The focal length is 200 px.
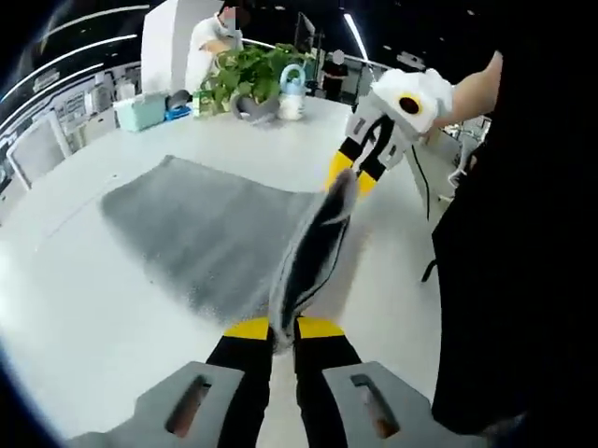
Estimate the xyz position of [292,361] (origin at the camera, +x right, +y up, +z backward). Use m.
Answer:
(0.002, -0.105, -0.128)

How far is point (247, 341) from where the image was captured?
79 mm

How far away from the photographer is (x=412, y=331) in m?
0.150

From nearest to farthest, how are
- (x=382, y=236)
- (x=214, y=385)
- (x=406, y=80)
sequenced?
(x=214, y=385), (x=406, y=80), (x=382, y=236)

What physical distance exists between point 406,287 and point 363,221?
0.110 meters

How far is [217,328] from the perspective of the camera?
13.7 cm

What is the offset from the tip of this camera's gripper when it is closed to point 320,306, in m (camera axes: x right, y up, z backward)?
(0.029, -0.021, -0.042)

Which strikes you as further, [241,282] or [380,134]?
[380,134]

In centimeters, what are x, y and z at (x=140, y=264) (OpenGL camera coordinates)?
(-15.8, -4.0, -16.2)

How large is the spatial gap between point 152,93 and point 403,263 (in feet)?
2.821

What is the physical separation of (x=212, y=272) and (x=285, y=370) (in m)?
0.105

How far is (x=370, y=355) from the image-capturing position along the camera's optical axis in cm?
13.4

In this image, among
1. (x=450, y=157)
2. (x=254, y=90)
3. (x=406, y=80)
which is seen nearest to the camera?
(x=406, y=80)

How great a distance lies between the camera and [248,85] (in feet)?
1.634

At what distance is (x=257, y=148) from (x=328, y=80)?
146.13 inches

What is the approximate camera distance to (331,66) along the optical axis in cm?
278.4

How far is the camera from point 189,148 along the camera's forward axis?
37.8cm

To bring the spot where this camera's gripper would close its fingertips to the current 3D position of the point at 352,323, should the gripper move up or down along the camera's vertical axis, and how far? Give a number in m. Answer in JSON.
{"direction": "down", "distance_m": 0.036}

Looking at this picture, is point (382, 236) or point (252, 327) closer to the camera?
point (252, 327)

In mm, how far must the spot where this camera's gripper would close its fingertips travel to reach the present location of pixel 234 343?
54

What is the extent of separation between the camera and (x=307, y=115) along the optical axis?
2.443ft

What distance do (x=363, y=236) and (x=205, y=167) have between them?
0.844ft

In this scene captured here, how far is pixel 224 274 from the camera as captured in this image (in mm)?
166

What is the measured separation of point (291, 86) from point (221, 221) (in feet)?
1.877

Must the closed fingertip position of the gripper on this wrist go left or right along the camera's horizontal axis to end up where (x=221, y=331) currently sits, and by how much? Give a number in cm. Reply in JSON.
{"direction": "left", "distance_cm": 5.3}

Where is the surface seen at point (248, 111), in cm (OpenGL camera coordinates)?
(-14.6, 39.4, -58.4)

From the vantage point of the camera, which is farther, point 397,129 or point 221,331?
point 397,129
